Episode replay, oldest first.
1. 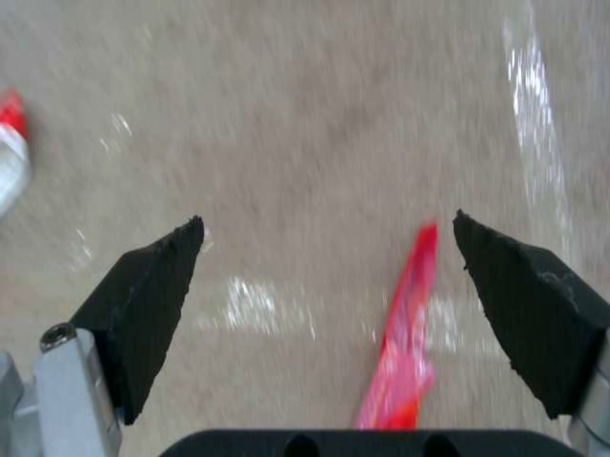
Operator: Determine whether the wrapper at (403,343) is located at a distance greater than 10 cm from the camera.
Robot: Yep
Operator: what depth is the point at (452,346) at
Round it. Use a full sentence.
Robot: Measured from the camera, the point at (452,346) is 31 cm away.
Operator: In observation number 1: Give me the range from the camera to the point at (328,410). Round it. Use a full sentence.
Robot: Relative to the camera, the point at (328,410) sits at a depth of 31 cm.
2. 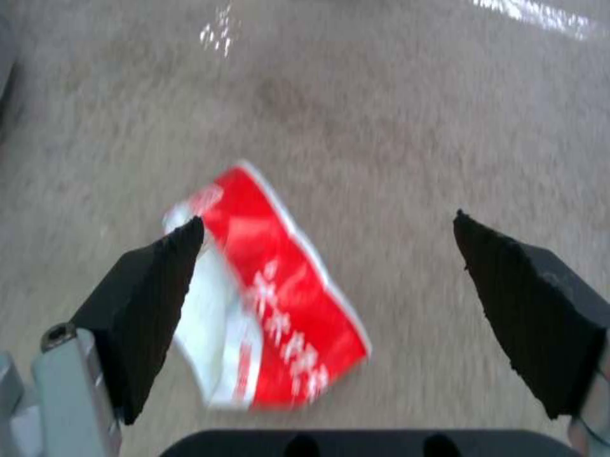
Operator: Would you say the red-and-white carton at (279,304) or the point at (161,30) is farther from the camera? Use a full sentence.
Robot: Of the red-and-white carton at (279,304) and the point at (161,30), the camera is farther from the point at (161,30).
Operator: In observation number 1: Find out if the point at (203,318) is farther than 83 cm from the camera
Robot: Nope
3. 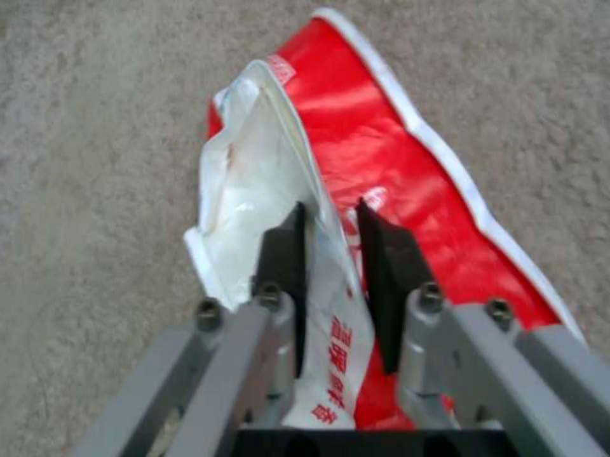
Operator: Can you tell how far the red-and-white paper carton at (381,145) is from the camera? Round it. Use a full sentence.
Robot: The distance from the camera to the red-and-white paper carton at (381,145) is 13 cm.
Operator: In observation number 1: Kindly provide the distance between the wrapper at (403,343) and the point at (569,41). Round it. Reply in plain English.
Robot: Straight-line distance, the wrapper at (403,343) to the point at (569,41): 37 cm.
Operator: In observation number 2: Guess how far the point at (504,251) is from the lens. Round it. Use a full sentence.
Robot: Relative to the camera, the point at (504,251) sits at a depth of 9 cm.
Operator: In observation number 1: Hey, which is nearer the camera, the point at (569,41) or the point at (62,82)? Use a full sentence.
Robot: Between the point at (62,82) and the point at (569,41), the nearer to the camera turns out to be the point at (569,41).
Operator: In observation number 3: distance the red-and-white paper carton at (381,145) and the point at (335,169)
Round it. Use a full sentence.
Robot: The red-and-white paper carton at (381,145) and the point at (335,169) are 2 cm apart.
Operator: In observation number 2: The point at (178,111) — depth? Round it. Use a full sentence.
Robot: The estimated depth of the point at (178,111) from the camera is 29 cm.
